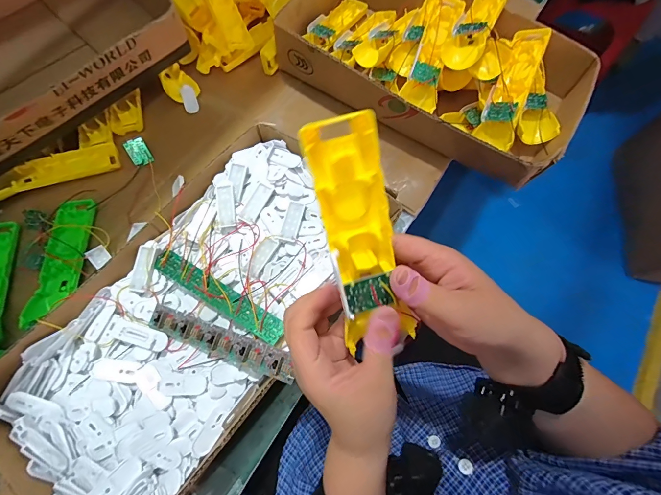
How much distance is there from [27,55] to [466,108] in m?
0.615

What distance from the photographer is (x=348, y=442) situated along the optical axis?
22.2cm

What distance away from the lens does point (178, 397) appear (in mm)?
334

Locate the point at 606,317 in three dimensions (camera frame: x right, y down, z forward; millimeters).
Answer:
(1139, 289, 1373)

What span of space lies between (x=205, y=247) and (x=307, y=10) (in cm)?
40.2

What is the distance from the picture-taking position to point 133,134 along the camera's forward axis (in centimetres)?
49.1

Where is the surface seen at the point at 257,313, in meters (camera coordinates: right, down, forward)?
(-0.075, 0.068, 0.343)

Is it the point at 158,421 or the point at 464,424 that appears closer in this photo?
the point at 158,421

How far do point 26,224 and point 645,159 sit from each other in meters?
1.538

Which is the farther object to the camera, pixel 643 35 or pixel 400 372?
pixel 643 35

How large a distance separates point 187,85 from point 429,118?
1.206 ft

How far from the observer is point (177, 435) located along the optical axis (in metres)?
0.318

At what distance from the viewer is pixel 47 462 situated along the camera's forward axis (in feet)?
0.976

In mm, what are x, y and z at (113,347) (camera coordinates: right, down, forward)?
(-229, 105, 351)

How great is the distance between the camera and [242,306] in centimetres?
34.9

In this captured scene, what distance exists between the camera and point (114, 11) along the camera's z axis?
489 millimetres

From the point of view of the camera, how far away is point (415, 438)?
0.357 meters

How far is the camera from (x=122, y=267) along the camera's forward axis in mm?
376

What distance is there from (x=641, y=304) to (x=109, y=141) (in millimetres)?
1713

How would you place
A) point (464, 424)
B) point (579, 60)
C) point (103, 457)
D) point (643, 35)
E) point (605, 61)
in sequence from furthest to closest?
point (605, 61)
point (643, 35)
point (579, 60)
point (464, 424)
point (103, 457)

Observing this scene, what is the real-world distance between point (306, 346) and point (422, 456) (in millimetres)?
161

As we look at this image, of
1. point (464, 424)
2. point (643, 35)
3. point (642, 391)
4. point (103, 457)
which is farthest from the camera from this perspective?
point (643, 35)
